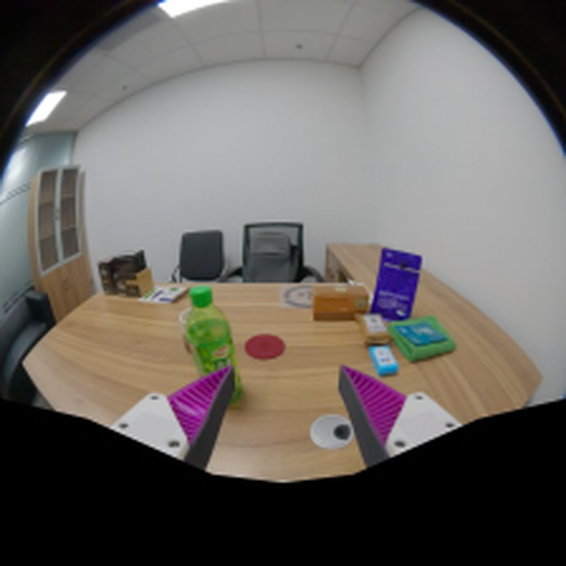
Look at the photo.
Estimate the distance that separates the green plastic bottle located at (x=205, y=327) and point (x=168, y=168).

194.5 cm.

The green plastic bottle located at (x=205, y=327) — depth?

26.8 cm.

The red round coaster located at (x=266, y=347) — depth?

47.7 cm.

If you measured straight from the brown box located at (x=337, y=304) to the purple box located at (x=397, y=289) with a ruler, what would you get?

17.6 cm.

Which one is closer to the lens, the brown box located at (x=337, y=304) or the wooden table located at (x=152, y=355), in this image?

The wooden table.

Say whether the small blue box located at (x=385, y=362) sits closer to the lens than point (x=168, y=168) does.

Yep.

